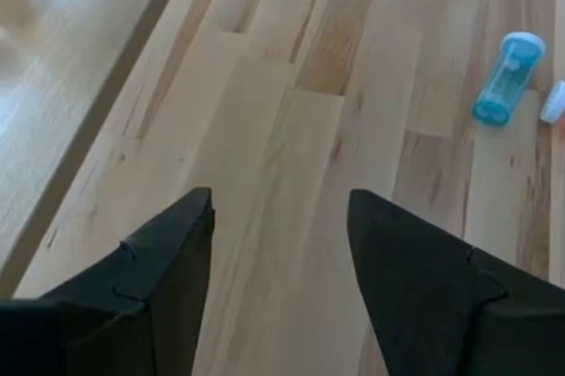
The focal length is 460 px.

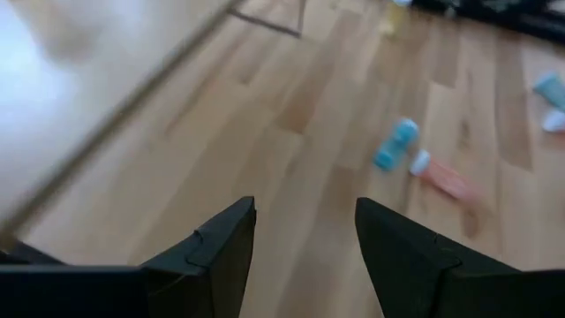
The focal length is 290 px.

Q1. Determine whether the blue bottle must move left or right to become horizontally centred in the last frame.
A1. left

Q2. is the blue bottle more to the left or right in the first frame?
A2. right

